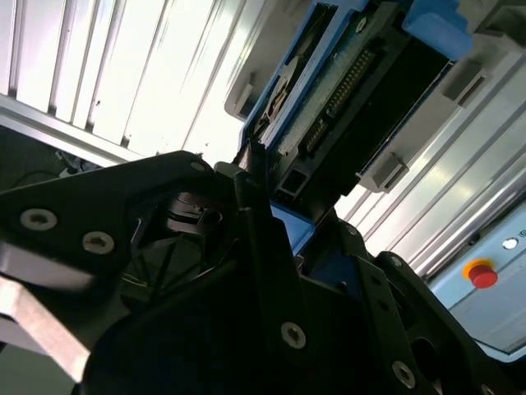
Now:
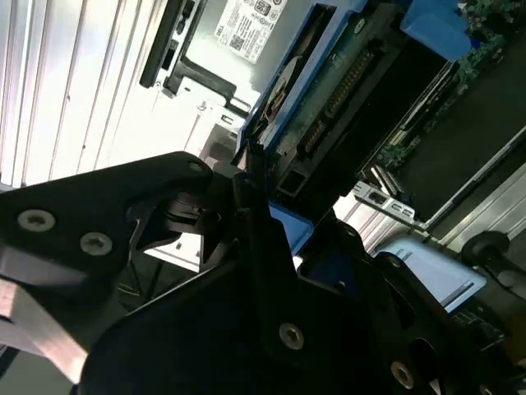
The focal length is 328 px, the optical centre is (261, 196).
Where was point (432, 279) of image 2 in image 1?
out of view
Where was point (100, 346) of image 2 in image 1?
on the gripper
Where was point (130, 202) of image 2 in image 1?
on the gripper
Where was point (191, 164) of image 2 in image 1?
on the gripper
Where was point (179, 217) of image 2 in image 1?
on the gripper
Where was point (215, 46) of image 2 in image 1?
out of view
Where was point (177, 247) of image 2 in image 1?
hidden
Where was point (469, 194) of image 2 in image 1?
out of view
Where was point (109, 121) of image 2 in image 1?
out of view
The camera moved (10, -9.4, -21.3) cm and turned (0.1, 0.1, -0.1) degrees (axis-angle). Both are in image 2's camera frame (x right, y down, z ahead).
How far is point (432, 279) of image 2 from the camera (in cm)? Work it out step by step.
Same point in image 1: out of view, so can't triangulate
Depth ≈ 60.5 cm
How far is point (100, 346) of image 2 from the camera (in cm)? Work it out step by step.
Same point in image 1: it moves with the camera, so can't triangulate
Depth ≈ 5.5 cm
